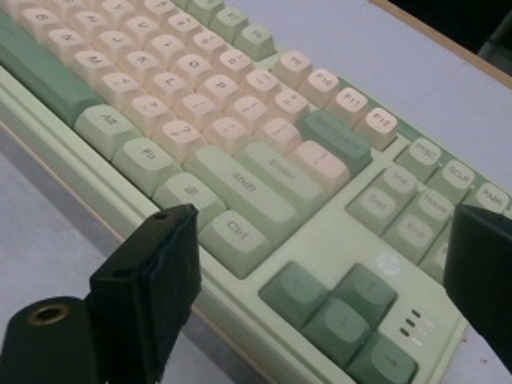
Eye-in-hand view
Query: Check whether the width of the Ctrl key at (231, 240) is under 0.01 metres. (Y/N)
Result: N.
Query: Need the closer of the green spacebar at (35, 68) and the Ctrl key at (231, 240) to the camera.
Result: The nearer one is the Ctrl key.
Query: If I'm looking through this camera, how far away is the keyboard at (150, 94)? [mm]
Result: Around 180 millimetres.
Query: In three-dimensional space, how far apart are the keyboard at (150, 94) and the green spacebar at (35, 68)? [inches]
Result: About 1.8 inches.
